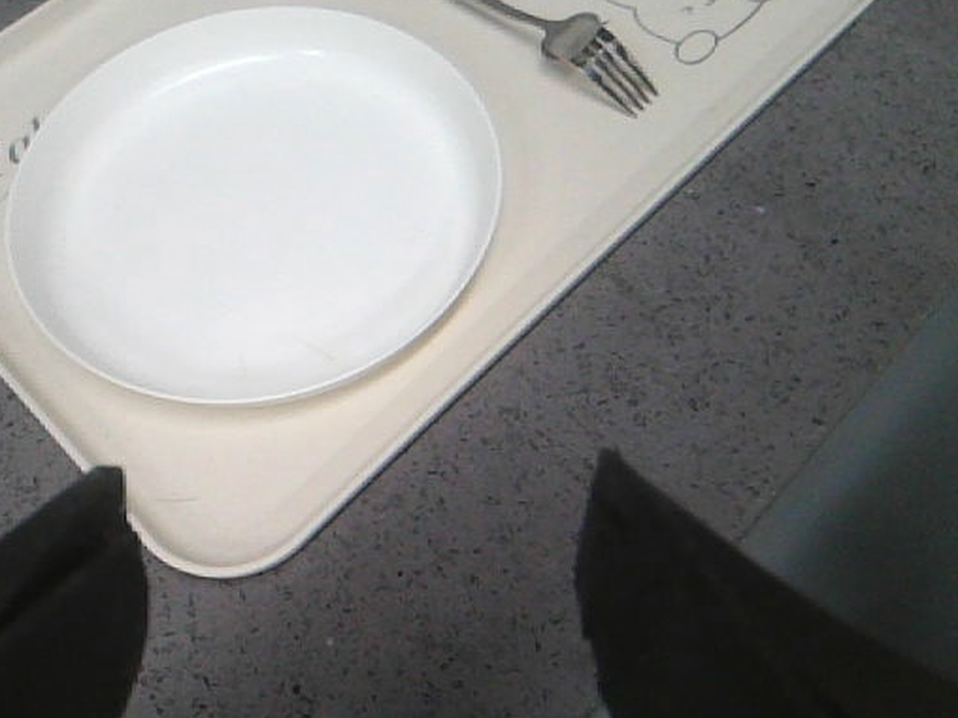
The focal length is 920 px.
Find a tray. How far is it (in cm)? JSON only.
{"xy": [236, 483], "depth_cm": 30.5}
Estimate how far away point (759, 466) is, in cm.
29.2
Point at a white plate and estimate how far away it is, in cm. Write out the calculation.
Location: (251, 206)
Opposite edges: (10, 205), (498, 205)
Apparent span = 498 - 10 = 488 px
Real span ≈ 18.6 cm
Depth = focal length × real span / apparent span = 920 × 18.6 / 488 = 35.1 cm
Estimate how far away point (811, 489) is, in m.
0.29
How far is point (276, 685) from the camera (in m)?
0.27
